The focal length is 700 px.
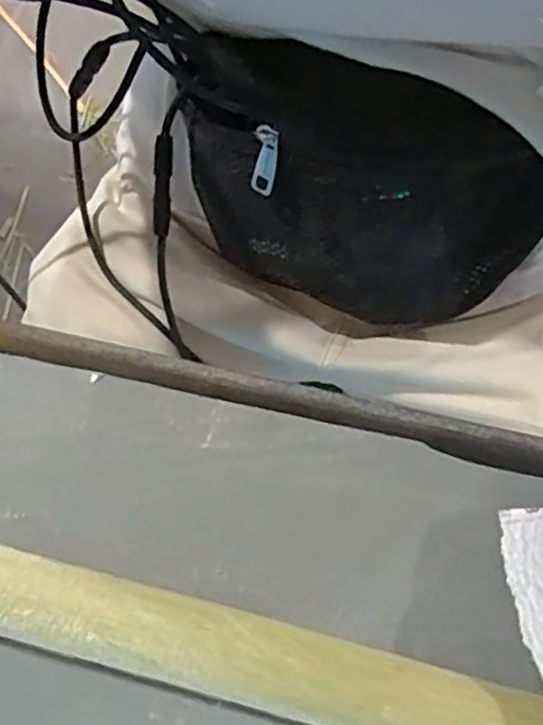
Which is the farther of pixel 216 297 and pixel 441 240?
pixel 216 297

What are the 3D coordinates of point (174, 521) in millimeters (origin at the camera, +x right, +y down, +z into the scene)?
(-23, 38, 170)

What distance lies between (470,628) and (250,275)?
328mm

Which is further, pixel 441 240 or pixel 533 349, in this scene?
pixel 533 349

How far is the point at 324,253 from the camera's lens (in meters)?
0.395

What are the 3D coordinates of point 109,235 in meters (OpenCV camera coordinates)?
(-0.112, -0.088, 0.487)

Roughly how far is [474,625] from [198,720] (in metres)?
0.064

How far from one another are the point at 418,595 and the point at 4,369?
0.115 m

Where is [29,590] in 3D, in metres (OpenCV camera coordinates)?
(-0.051, 0.047, 0.151)

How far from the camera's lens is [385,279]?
39.3cm

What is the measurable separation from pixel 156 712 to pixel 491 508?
0.288ft

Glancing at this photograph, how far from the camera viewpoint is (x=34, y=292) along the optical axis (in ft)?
1.604

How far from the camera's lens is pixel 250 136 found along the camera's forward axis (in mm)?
354

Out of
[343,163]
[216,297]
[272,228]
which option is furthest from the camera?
[216,297]

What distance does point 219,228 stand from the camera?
426 mm

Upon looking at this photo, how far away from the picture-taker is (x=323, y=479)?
17.4 centimetres

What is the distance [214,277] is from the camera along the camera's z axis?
456mm

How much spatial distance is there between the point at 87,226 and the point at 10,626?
371mm

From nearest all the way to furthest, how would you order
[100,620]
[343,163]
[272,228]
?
[100,620] → [343,163] → [272,228]

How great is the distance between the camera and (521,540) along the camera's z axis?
156 mm

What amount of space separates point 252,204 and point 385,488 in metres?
0.243

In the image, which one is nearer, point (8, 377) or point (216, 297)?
point (8, 377)

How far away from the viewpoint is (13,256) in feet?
3.642
